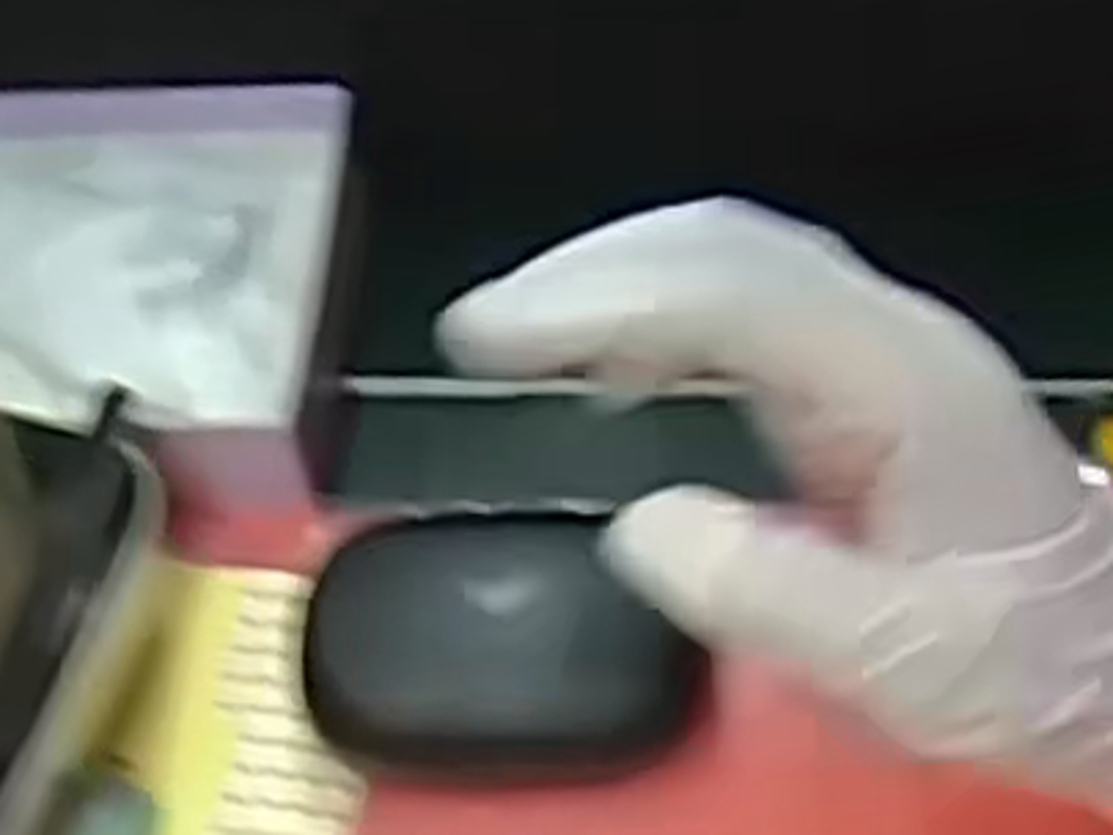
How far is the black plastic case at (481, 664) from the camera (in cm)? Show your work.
Opposite edges: (300, 657), (709, 657)
Physical span ≈ 8.5 cm
Span in the image = 709 - 300 = 409 px
Focal length ≈ 1950 px
Depth = focal length * physical span / span in the image = 1950 * 8.5 / 409 = 40.5 cm
